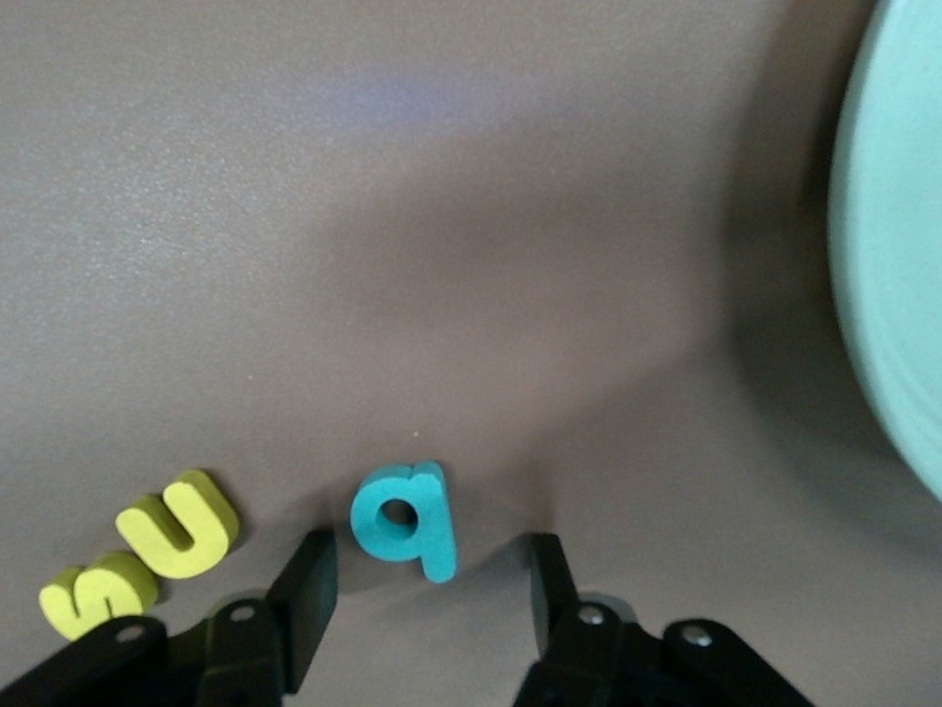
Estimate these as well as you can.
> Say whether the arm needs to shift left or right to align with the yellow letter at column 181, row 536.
left
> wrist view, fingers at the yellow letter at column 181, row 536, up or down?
up
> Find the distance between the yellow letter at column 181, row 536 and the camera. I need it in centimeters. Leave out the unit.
14.6
